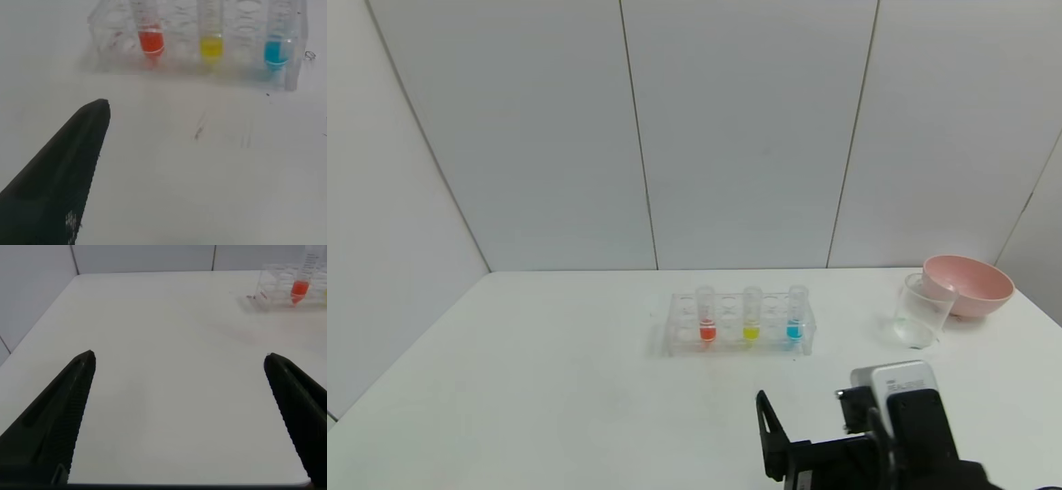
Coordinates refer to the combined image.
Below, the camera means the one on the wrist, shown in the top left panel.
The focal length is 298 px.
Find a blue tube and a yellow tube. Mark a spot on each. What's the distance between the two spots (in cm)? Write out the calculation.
Blue tube: at (280, 28), depth ≈ 30.0 cm
Yellow tube: at (210, 25), depth ≈ 31.9 cm
Offset across the image ≈ 7.1 cm
Depth offset = 31.9 - 30.0 = 1.9 cm
Distance = sqrt(offset across the image^2 + depth offset^2) = sqrt(7.1^2 + 1.9^2) = 7.3 cm
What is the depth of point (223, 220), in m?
0.257
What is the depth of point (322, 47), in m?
0.389
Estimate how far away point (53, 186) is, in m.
0.078
